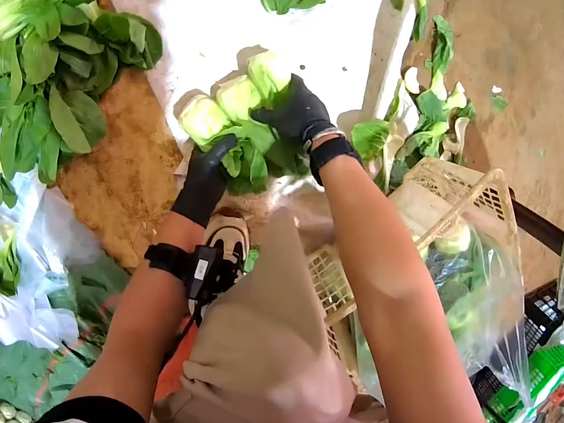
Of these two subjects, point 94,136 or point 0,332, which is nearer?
point 94,136

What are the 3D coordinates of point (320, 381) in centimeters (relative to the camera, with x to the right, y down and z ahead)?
(2.9, 11.5, 20.3)

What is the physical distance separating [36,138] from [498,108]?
912mm

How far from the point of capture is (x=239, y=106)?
45.0cm

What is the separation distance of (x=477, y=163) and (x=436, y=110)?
0.678 feet

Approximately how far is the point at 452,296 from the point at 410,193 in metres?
0.172

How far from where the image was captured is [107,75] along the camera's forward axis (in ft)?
1.264

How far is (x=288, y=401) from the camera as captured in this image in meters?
0.187

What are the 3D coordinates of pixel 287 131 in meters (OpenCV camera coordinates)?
(0.007, -0.098, 0.402)

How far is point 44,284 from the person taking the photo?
0.521 m

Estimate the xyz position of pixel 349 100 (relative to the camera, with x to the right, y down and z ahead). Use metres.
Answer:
(0.122, -0.189, 0.544)

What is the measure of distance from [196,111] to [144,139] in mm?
116

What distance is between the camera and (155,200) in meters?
0.527

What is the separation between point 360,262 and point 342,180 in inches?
3.42

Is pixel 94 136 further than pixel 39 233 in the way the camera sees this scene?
No

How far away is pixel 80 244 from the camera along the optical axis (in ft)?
1.679

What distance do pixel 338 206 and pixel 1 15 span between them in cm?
52.0

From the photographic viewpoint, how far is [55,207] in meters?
0.477

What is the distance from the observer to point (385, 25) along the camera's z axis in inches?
19.70

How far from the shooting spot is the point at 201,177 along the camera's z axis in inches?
16.96

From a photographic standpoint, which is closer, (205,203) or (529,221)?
(205,203)
